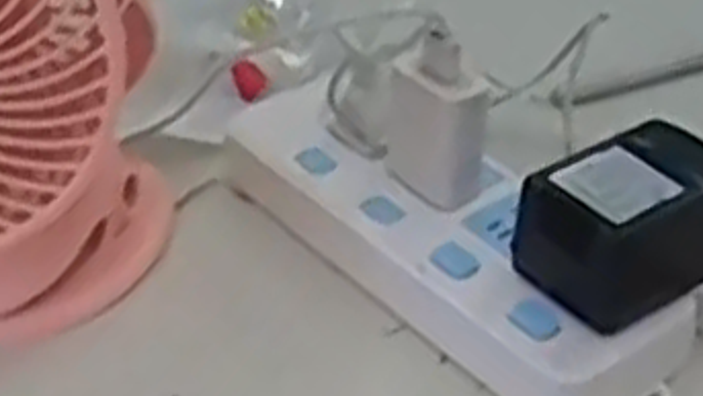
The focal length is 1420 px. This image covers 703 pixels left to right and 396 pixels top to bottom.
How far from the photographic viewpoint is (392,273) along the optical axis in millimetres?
516

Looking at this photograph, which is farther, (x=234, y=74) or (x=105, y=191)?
(x=234, y=74)

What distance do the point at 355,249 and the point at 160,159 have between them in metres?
0.12

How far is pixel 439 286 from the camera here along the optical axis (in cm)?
50.3

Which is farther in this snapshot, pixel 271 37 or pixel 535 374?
pixel 271 37

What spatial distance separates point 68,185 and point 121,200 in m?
0.09

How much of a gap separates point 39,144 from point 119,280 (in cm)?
10.6

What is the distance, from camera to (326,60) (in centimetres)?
66.0

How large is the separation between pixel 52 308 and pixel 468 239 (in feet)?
0.53

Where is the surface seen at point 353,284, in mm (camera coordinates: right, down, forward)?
(1, 33, 548)

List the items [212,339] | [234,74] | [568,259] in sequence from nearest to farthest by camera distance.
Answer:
[568,259], [212,339], [234,74]

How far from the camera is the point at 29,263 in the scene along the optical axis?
540 mm

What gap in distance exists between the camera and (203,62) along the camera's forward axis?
665 millimetres

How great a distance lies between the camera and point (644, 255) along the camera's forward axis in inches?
18.48

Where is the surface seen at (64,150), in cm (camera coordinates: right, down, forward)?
(-9.2, -1.5, 46.3)

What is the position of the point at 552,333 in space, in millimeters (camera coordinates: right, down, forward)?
(69, 47, 486)

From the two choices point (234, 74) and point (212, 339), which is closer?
point (212, 339)

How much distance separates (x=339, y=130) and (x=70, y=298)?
0.413 ft

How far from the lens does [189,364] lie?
52.3 cm

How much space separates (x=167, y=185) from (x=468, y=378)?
0.17 meters

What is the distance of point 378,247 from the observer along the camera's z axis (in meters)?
0.52

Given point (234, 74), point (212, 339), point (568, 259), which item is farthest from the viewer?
point (234, 74)

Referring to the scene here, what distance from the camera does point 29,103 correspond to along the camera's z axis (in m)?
0.46
